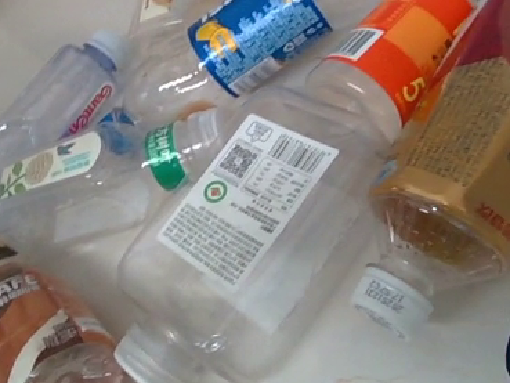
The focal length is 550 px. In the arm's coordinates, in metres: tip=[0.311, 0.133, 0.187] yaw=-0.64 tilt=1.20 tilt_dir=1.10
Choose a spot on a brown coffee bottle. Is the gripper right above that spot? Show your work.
Brown coffee bottle: pixel (25, 346)
Spot straight below the gripper: below the image
Gap right in the image ~ -0.159 m
Gap up in the image ~ 0.051 m
Image right, in the arm's axes = (cos(yaw), sin(yaw)) = (cos(-0.64), sin(-0.64)) = (0.802, -0.597)
Image up, in the arm's axes = (-sin(yaw), cos(yaw)) = (0.597, 0.802)
Move = gap right * image right + gap up * image up = -0.159 * (0.802, -0.597) + 0.051 * (0.597, 0.802) = (-0.097, 0.136) m
Target = tip + move = (0.311, 0.133) + (-0.097, 0.136) = (0.214, 0.269) m
Length of the move = sqrt((-0.097)**2 + 0.136**2) = 0.167 m
Lined up (within 0.02 m)? 0.167 >= 0.02, so no
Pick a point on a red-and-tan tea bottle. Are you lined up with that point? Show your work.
Red-and-tan tea bottle: pixel (502, 118)
Spot straight below the gripper: below the image
Gap right in the image ~ 0.068 m
Gap up in the image ~ 0.114 m
Image right, in the arm's axes = (cos(yaw), sin(yaw)) = (cos(-0.64), sin(-0.64)) = (0.802, -0.597)
Image up, in the arm's axes = (-sin(yaw), cos(yaw)) = (0.597, 0.802)
Move = gap right * image right + gap up * image up = 0.068 * (0.802, -0.597) + 0.114 * (0.597, 0.802) = (0.123, 0.051) m
Target = tip + move = (0.311, 0.133) + (0.123, 0.051) = (0.434, 0.184) m
Length of the move = sqrt(0.123**2 + 0.051**2) = 0.133 m
Lined up (within 0.02 m)? 0.133 >= 0.02, so no
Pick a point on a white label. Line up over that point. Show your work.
White label: pixel (253, 223)
Spot straight below the gripper: below the image
Gap right in the image ~ -0.049 m
Gap up in the image ~ 0.099 m
Image right, in the arm's axes = (cos(yaw), sin(yaw)) = (cos(-0.64), sin(-0.64)) = (0.802, -0.597)
Image up, in the arm's axes = (-sin(yaw), cos(yaw)) = (0.597, 0.802)
Move = gap right * image right + gap up * image up = -0.049 * (0.802, -0.597) + 0.099 * (0.597, 0.802) = (0.020, 0.109) m
Target = tip + move = (0.311, 0.133) + (0.020, 0.109) = (0.331, 0.242) m
Length of the move = sqrt(0.020**2 + 0.109**2) = 0.111 m
Lined up before moving (within 0.02 m)? 0.111 >= 0.02, so no
